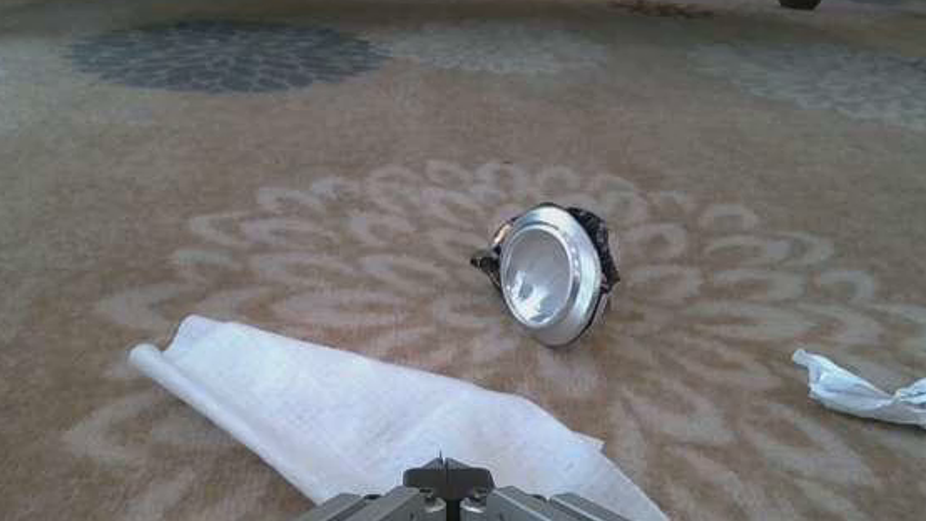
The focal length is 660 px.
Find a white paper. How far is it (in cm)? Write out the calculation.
Location: (340, 419)
Edge pixels: (156, 381), (661, 511)
Apparent size = sqrt((661 - 156)^2 + (511 - 381)^2) = 521 px
Physical size: about 20.2 cm
Distance from the camera = focal length * physical size / apparent size = 660 * 20.2 / 521 = 25.6 cm
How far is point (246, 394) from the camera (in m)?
0.267
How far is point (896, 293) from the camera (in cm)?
38.1
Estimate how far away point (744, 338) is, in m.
0.334
